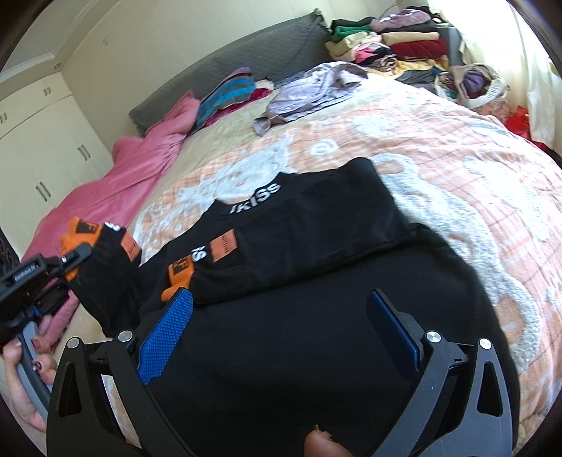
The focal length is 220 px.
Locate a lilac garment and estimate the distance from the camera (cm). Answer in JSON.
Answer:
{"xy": [309, 91], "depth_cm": 67.8}

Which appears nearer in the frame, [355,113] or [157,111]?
[355,113]

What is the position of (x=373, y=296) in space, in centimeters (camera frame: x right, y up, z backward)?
(4.8, -3.3, -9.8)

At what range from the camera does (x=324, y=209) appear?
0.28 m

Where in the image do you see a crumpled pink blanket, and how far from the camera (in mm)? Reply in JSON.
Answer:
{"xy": [116, 186], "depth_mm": 727}

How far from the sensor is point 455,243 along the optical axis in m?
0.16

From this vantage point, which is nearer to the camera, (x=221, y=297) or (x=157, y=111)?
(x=221, y=297)

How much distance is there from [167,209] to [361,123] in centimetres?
56.8

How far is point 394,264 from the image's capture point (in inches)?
7.23

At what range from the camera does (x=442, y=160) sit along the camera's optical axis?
0.25m

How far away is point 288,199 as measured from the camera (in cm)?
32.1

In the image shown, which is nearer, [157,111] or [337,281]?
[337,281]

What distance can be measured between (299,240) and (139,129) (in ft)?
8.04

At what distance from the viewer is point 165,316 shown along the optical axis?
82 millimetres

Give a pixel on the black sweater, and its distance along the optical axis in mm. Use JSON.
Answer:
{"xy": [316, 316], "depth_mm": 180}

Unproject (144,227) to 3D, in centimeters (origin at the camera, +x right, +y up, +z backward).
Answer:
(-40.6, 0.8, -56.0)

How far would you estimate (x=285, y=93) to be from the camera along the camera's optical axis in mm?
697

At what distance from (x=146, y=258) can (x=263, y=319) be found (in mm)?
354

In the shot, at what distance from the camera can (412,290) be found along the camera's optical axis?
0.15m

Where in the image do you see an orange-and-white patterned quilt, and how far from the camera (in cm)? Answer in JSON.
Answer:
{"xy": [439, 158], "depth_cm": 25.6}

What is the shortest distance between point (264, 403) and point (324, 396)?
0.167ft

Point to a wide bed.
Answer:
[474, 183]
